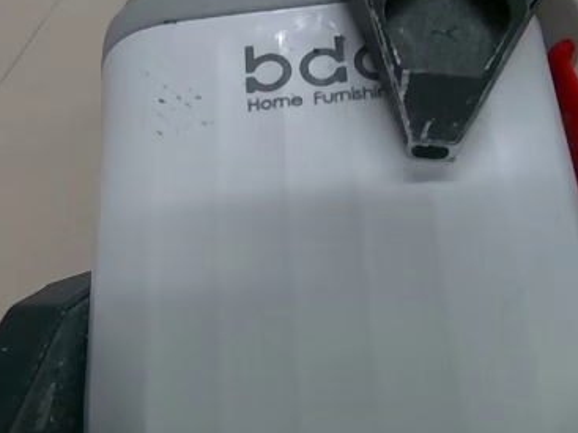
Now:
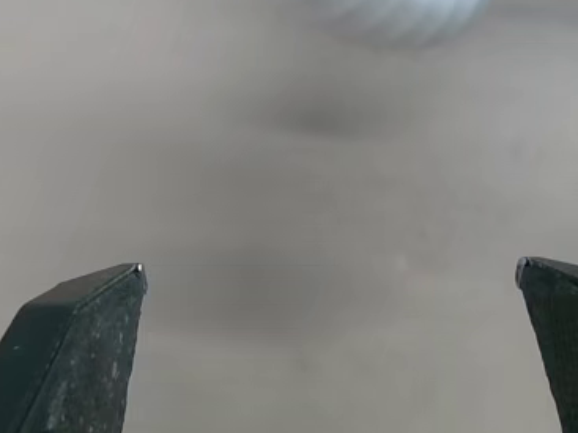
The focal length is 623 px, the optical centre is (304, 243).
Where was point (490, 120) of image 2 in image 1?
hidden
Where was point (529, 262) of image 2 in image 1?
on the gripper
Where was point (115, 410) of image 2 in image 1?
on the gripper
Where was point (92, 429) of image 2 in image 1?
on the gripper
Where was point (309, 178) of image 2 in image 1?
hidden
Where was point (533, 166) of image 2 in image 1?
out of view
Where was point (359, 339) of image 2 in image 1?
out of view
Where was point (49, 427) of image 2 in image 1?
on the gripper
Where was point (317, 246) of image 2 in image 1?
out of view
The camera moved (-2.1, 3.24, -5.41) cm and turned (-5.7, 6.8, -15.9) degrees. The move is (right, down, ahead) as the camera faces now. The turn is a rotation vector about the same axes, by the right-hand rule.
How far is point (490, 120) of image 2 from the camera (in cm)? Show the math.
In image 1: hidden, so can't triangulate
Depth ≈ 26.3 cm
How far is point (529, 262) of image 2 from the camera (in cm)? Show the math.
In image 1: it moves with the camera, so can't triangulate
Depth ≈ 9.9 cm
